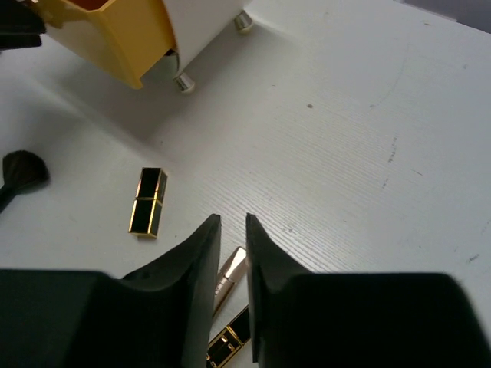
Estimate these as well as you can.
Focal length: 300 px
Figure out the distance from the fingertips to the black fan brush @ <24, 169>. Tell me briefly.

My estimate: 33.2 centimeters.

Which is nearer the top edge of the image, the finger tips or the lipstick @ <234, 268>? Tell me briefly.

The finger tips are nearer the top of the image than the lipstick @ <234, 268>.

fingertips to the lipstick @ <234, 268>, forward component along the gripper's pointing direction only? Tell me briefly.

Still 4.1 centimeters.

